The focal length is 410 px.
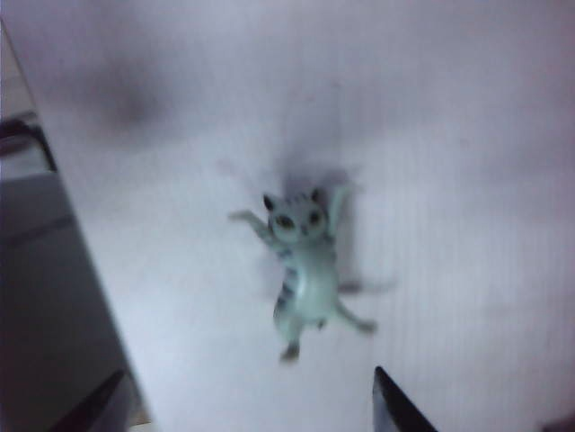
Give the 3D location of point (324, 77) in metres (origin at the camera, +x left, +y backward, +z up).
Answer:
(-0.011, -0.137, 0.046)

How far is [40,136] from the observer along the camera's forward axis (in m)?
0.149

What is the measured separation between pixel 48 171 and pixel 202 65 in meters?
0.073

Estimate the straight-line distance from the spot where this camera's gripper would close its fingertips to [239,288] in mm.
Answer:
64

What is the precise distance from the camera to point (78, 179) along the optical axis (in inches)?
5.97

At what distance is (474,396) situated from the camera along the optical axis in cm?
16.3

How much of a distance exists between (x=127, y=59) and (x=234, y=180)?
54 millimetres

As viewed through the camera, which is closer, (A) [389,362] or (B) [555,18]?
(B) [555,18]

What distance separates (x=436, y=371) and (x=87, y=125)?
0.526ft

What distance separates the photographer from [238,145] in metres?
0.144

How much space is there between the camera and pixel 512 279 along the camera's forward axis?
0.150 metres

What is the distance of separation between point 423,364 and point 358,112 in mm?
101

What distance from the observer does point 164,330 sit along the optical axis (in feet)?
0.542

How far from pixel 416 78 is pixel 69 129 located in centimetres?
12.2

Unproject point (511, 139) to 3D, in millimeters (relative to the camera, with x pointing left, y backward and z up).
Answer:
(-73, -137, 25)

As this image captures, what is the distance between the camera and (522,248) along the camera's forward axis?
0.147m

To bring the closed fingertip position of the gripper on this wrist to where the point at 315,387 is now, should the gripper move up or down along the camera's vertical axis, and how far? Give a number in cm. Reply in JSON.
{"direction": "down", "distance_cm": 3.3}

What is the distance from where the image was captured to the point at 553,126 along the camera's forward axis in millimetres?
135

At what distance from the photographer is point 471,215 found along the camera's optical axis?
0.145 metres

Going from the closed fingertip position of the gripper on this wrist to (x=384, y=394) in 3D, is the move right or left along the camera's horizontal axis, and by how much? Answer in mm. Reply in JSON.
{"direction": "right", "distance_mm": 29}

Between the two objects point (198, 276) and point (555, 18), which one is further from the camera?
point (198, 276)

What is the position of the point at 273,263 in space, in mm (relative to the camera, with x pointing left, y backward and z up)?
(7, -155, -18)

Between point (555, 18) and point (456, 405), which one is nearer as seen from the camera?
point (555, 18)

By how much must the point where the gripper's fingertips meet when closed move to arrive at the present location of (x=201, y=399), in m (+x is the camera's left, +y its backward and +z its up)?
(0.029, -0.077, -0.040)
